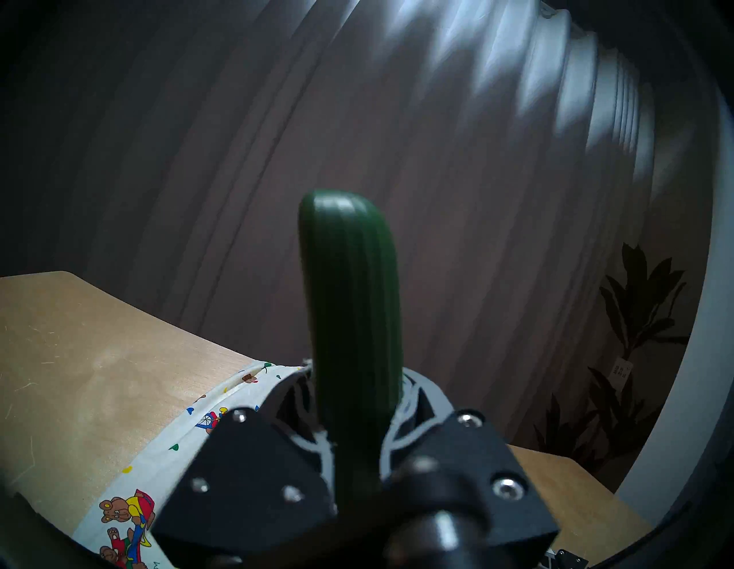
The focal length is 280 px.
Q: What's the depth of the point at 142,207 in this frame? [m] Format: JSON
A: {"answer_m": 0.986}
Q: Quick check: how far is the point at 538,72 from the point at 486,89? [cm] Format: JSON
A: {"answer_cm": 36.4}
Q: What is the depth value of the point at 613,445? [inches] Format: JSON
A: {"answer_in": 34.6}
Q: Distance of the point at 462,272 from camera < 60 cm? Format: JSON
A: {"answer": false}
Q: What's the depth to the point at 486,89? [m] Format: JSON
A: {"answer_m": 1.149}
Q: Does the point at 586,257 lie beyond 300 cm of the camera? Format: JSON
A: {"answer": false}
